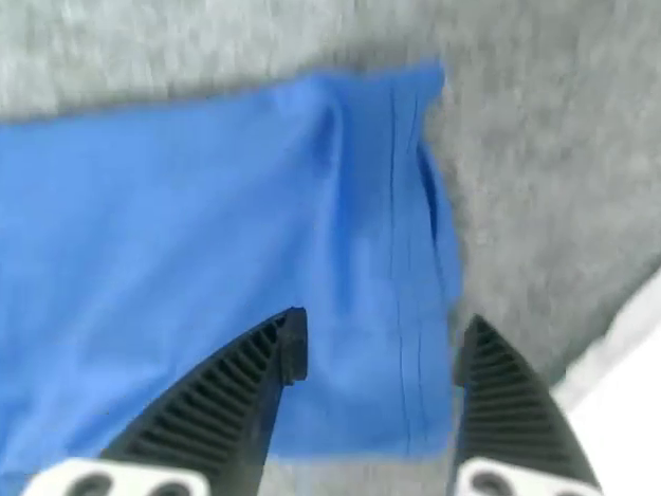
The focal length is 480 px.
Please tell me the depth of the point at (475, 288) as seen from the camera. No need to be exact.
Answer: 188 mm
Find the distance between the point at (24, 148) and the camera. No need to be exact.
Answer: 175 mm
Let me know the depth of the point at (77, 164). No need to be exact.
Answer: 176 mm
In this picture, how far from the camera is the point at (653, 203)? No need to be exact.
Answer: 175 mm
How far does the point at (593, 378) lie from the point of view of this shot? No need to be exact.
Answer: 180 mm
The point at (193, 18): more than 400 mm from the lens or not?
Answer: no
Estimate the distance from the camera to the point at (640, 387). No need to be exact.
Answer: 176 mm
